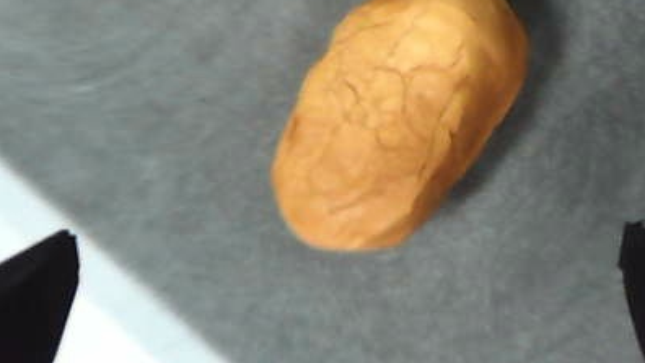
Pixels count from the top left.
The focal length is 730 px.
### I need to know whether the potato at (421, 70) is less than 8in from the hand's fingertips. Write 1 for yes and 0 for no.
1

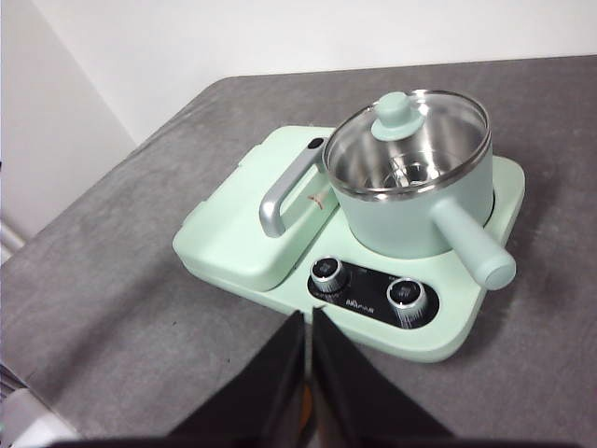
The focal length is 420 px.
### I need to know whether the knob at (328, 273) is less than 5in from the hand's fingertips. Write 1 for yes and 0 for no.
0

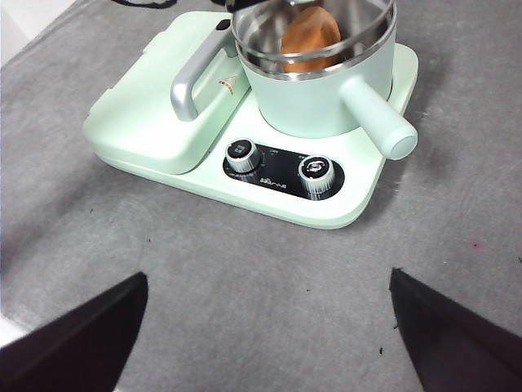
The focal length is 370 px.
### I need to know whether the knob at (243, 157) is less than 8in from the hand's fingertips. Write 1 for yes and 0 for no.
0

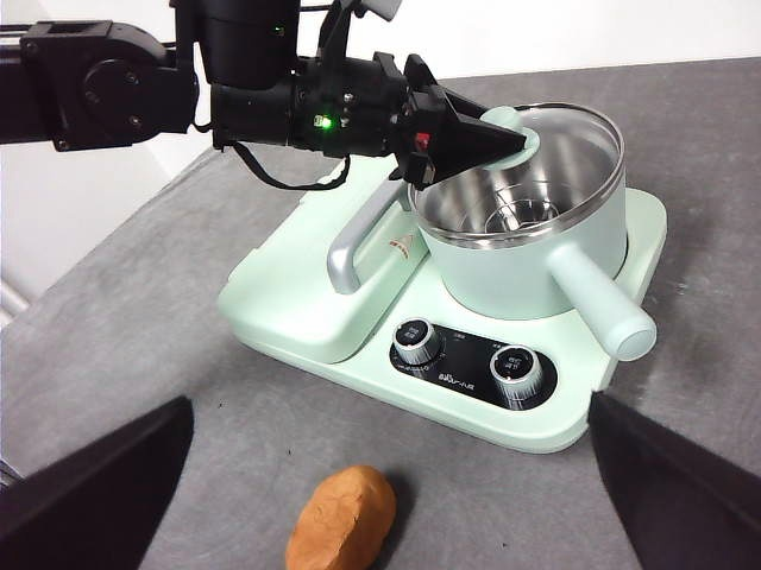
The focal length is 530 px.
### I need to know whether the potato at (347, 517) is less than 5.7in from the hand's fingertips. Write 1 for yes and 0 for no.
0

